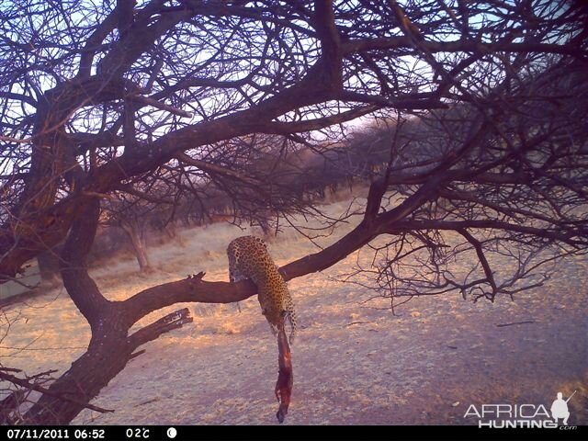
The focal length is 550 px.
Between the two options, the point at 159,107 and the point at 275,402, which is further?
the point at 275,402

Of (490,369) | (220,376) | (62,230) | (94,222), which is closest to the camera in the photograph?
(62,230)

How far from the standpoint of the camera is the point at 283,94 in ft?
13.5

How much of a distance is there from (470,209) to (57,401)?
3.83m

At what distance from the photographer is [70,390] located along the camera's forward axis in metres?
4.19

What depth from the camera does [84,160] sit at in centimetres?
498

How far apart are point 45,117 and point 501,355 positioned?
7055mm

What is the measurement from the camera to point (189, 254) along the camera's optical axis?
23.4 meters

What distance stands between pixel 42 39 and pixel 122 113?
35.1 inches

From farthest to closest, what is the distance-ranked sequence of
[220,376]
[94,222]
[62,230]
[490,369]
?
[220,376], [490,369], [94,222], [62,230]

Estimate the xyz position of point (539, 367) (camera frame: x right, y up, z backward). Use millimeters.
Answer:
(3285, -1971, -7355)

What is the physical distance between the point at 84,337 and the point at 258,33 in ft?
38.6

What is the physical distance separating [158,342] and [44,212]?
33.8 feet

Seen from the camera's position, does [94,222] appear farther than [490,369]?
No

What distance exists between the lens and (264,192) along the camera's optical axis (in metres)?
5.47

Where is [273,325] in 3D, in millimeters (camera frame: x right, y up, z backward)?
(-215, -1094, -5723)

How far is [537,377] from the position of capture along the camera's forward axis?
702 centimetres

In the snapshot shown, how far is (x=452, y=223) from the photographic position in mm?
4336

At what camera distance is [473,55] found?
3.28 metres

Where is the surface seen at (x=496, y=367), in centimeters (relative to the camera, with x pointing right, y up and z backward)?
(286, -207, -777)

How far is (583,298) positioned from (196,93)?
27.9ft

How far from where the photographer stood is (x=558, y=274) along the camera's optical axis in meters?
12.5

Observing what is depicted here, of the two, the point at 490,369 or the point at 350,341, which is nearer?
the point at 490,369
